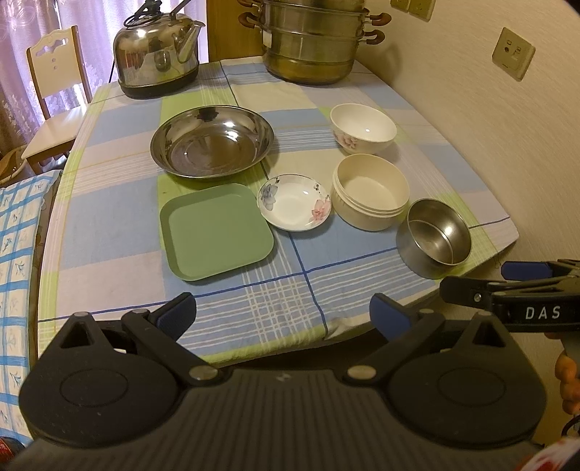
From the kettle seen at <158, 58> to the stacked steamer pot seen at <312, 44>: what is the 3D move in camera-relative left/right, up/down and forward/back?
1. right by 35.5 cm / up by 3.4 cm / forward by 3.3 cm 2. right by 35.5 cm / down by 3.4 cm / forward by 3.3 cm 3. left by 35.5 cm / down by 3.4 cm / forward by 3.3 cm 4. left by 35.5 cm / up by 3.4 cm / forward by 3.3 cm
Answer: 1. right by 35.5 cm / up by 3.4 cm / forward by 3.3 cm
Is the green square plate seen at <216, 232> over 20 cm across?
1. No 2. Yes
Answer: 1. No
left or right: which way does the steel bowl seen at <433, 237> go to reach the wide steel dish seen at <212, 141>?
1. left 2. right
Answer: 1. left
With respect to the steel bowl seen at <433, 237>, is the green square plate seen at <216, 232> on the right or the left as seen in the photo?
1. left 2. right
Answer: 1. left
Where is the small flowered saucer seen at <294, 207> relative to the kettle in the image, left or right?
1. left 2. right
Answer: 2. right
